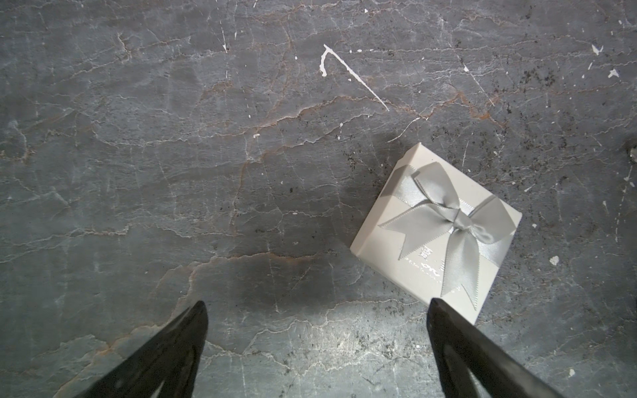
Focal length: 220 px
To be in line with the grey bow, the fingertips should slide nine centimetres to the right.
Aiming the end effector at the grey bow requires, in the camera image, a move up.
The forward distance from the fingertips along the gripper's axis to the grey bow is four centimetres.
